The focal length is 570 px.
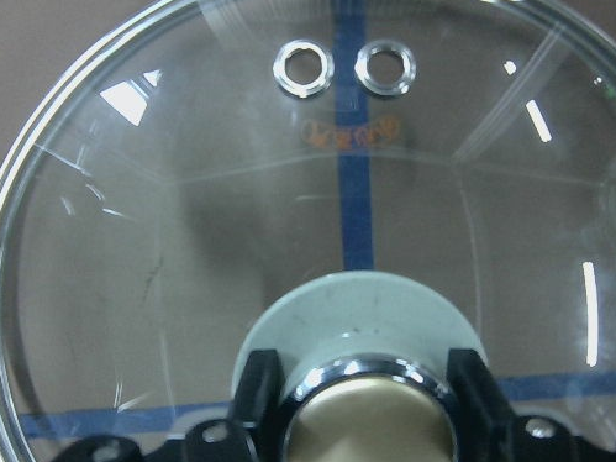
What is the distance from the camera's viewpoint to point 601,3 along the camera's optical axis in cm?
18.4

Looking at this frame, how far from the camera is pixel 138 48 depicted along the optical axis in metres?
0.189

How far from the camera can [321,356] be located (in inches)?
5.42

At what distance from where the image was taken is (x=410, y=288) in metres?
0.151

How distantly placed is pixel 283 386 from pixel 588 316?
4.74 inches

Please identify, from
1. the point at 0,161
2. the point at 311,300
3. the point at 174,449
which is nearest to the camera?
the point at 174,449

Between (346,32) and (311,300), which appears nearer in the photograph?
(311,300)

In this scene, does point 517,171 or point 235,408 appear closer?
point 235,408

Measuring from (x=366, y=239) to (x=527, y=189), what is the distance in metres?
0.058

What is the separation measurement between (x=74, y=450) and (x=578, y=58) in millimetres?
185

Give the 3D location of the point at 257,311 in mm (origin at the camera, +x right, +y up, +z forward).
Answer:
(-18, -28, 200)

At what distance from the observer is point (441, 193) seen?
197 millimetres

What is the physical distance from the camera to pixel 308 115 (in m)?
0.194

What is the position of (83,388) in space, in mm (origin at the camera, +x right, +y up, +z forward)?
(-80, -56, 203)

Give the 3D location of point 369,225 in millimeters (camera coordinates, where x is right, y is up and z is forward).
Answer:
(21, 2, 198)

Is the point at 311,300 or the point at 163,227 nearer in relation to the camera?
the point at 311,300

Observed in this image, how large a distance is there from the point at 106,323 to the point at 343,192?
0.313 feet

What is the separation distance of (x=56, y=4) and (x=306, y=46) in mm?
79

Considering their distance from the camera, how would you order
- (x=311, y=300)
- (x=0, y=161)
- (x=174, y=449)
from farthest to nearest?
(x=0, y=161)
(x=311, y=300)
(x=174, y=449)

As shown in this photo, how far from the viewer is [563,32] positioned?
187 mm

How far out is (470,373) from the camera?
13.5 cm

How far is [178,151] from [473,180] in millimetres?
101

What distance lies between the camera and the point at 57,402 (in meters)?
0.202
